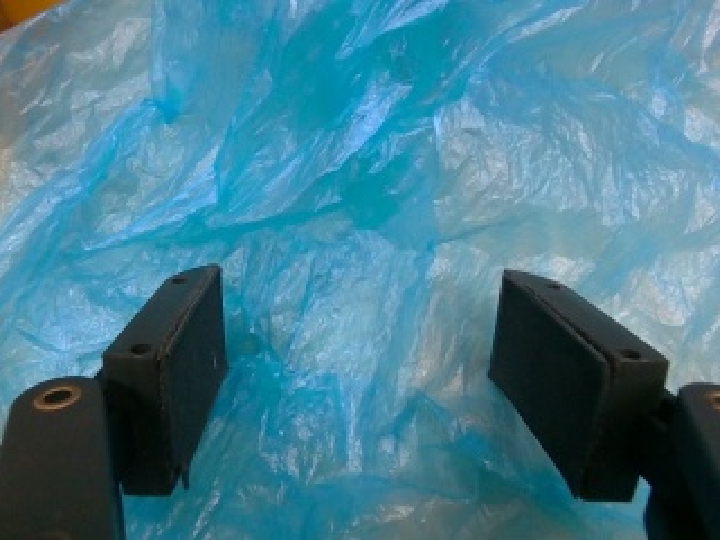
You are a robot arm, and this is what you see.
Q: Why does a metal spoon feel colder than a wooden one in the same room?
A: Metal conducts heat away from your hand faster than wood does.
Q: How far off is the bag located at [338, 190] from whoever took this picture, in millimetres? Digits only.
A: 111
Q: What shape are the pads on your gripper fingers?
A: They are chunky, block-like pads with flat faces and straight edges.
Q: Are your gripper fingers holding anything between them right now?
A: No, nothing.
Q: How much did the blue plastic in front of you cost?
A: I can't tell from a photo.
